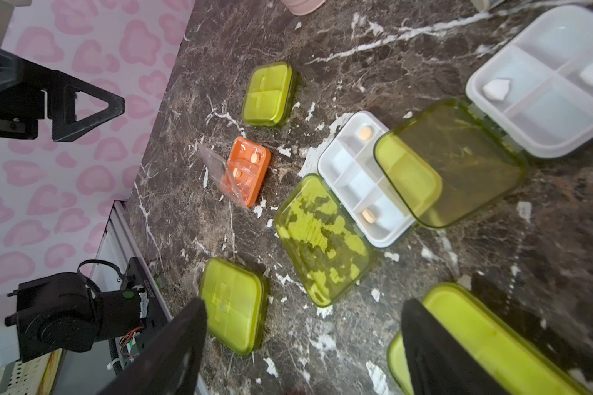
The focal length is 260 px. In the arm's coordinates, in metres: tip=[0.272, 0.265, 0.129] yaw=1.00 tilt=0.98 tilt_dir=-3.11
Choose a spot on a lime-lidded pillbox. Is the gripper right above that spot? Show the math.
Lime-lidded pillbox: pixel (269, 97)
Spot straight below the gripper: (412, 281)
Offset right in the image ≈ -0.132 m
Offset up in the image ≈ 0.173 m
Image right, in the arm's axes = (cos(yaw), sin(yaw)) = (cos(1.00), sin(1.00)) = (0.540, 0.841)
Image up, in the arm's axes = (-sin(yaw), cos(yaw)) = (-0.841, 0.540)
Move = offset right * image right + offset up * image up = -0.132 * (0.540, 0.841) + 0.173 * (-0.841, 0.540) = (-0.217, -0.018) m
Goal = tip + move = (0.272, 0.265) + (-0.217, -0.018) = (0.055, 0.247) m
Length of the move = sqrt((-0.217)^2 + (-0.018)^2) = 0.218 m
Lined up (within 0.02 m)? 0.218 >= 0.02, so no
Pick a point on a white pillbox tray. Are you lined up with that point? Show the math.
White pillbox tray: pixel (351, 172)
Spot straight below the gripper: (412, 281)
Offset right in the image ≈ -0.033 m
Offset up in the image ≈ 0.076 m
Image right, in the arm's axes = (cos(yaw), sin(yaw)) = (cos(1.00), sin(1.00)) = (0.540, 0.841)
Image up, in the arm's axes = (-sin(yaw), cos(yaw)) = (-0.841, 0.540)
Move = offset right * image right + offset up * image up = -0.033 * (0.540, 0.841) + 0.076 * (-0.841, 0.540) = (-0.082, 0.013) m
Goal = tip + move = (0.272, 0.265) + (-0.082, 0.013) = (0.190, 0.278) m
Length of the move = sqrt((-0.082)^2 + 0.013^2) = 0.083 m
Lined up (within 0.02 m)? 0.083 >= 0.02, so no
